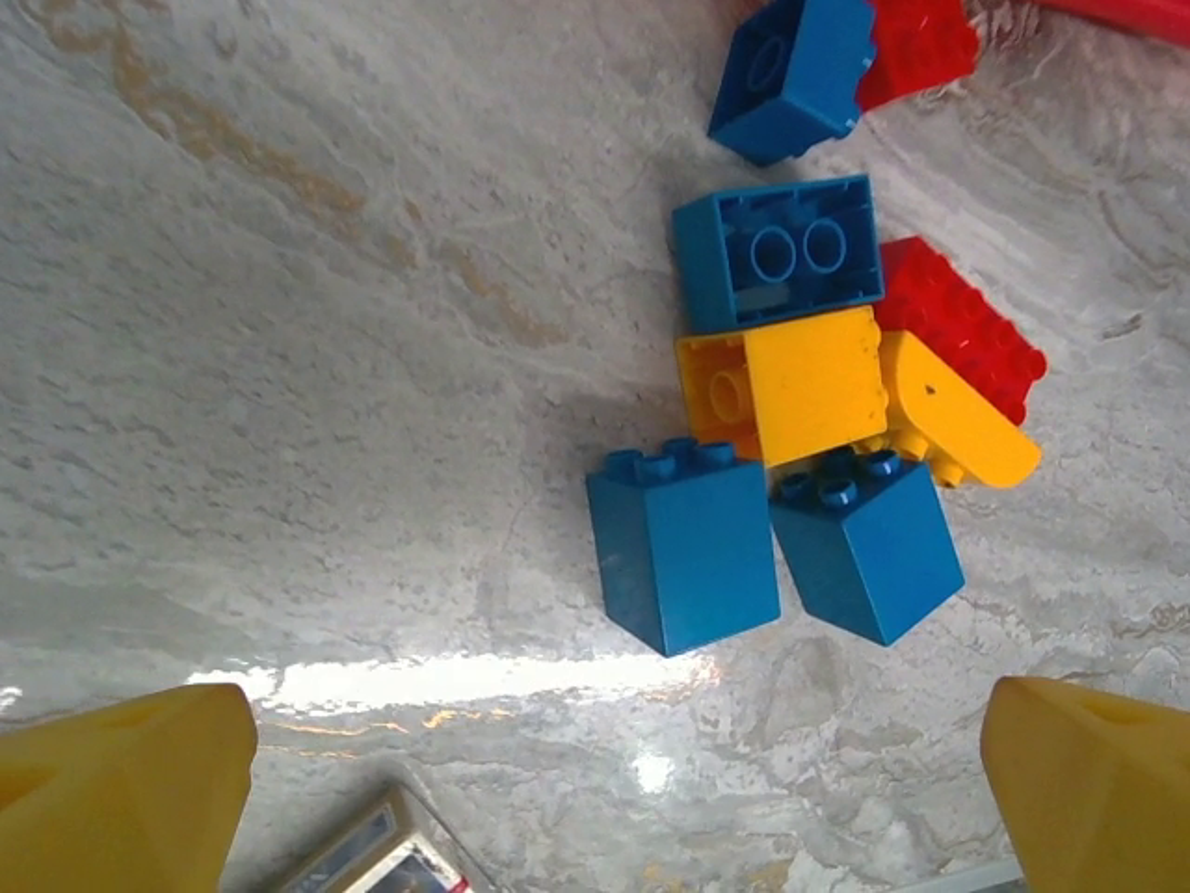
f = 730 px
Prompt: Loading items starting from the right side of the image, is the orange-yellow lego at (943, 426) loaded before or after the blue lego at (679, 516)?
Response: Before.

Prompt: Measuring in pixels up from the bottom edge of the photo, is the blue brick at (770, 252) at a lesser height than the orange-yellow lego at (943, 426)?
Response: No.

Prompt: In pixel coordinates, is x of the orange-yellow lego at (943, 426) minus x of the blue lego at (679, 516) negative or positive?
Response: Positive.

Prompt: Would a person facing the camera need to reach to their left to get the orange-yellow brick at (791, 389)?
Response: Yes.

